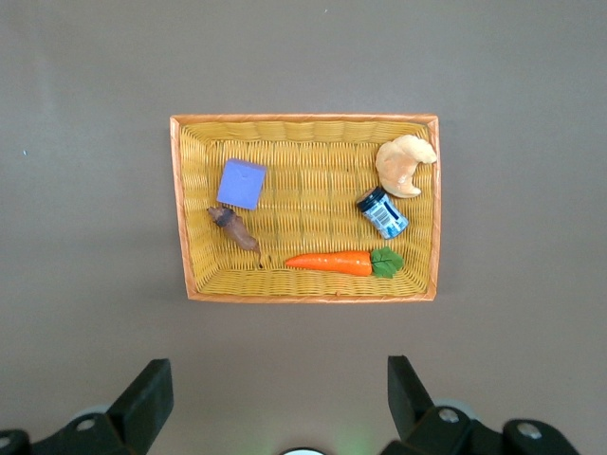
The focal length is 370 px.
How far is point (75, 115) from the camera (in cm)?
59.5
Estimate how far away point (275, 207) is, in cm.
60.9
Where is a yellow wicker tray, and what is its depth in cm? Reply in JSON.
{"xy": [184, 208], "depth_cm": 54.9}
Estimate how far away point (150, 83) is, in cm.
58.5
